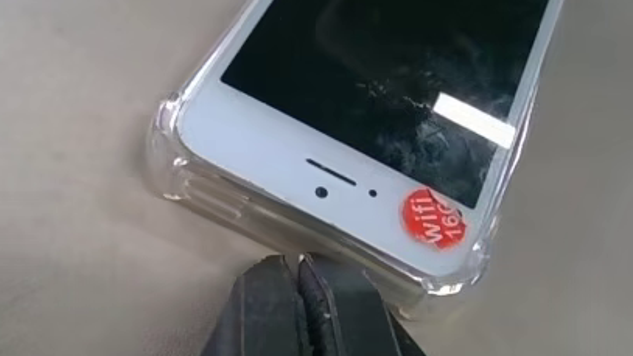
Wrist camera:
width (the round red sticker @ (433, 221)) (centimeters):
1.2
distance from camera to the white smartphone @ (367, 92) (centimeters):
11.6
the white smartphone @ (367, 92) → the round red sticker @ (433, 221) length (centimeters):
2.8
